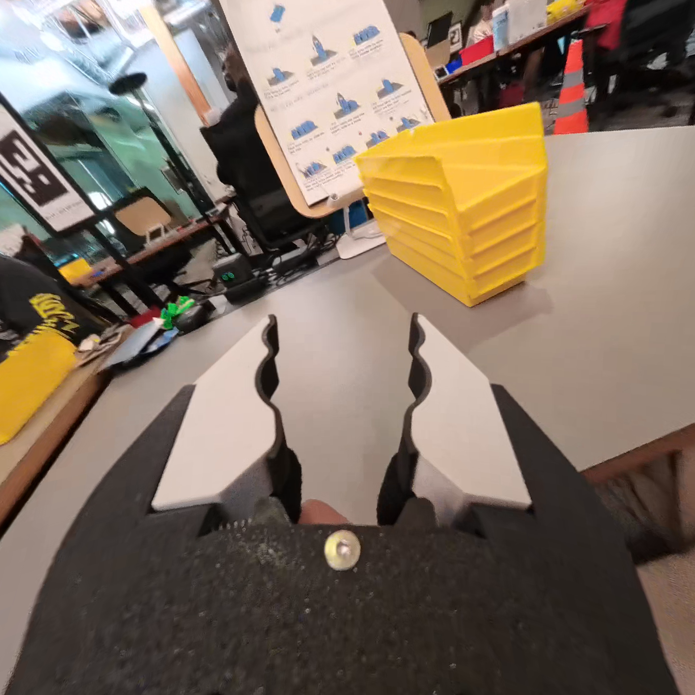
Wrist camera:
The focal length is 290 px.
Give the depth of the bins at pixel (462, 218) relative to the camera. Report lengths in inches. Maybe 11.3 inches.
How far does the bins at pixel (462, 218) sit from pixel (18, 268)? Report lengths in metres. It's about 1.320 metres.
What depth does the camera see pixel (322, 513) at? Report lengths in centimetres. I'd say 24.2 centimetres.
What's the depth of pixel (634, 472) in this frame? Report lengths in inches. 9.5 inches.
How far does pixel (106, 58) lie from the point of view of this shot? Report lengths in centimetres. The camera is 390.5 centimetres from pixel (106, 58).
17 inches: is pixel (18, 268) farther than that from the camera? yes
